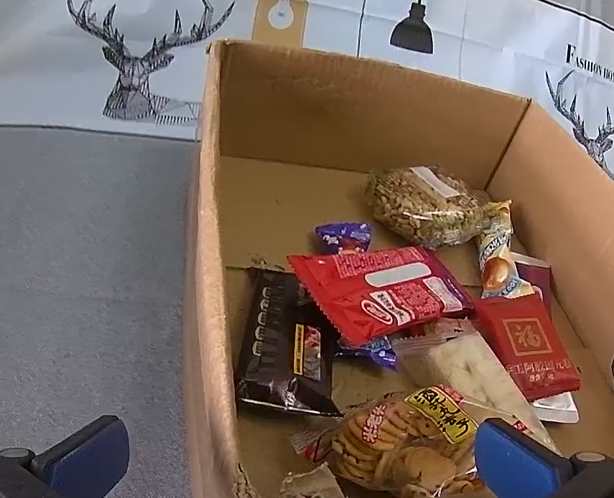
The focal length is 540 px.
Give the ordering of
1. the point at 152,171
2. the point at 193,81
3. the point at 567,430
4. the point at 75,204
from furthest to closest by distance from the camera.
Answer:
the point at 193,81, the point at 152,171, the point at 75,204, the point at 567,430

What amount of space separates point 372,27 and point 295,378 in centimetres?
49.7

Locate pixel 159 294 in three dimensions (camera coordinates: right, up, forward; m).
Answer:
(-0.096, -0.029, 0.339)

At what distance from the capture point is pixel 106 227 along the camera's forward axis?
0.375 metres

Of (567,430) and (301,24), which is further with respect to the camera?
(301,24)

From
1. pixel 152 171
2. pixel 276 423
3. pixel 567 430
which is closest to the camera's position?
pixel 276 423

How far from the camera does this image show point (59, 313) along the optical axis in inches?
12.00

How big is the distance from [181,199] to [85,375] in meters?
0.183

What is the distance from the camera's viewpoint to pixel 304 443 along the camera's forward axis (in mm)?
238

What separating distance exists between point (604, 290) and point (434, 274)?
0.130m

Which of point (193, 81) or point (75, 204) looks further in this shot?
point (193, 81)

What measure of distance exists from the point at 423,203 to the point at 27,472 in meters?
0.337

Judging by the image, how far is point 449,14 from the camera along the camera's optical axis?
61.9 cm

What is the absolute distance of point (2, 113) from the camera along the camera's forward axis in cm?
46.2

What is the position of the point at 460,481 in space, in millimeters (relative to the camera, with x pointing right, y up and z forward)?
(65, -97, 203)

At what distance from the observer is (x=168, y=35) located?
54.7 cm

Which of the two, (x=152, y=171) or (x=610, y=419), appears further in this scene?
(x=152, y=171)

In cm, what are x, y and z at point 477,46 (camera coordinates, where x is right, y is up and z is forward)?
(22.1, 26.8, 63.7)

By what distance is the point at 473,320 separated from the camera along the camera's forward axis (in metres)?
0.331

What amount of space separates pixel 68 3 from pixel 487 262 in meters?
0.505

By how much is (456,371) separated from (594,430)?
116 mm

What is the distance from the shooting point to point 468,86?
1.354 feet

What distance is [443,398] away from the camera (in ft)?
0.742
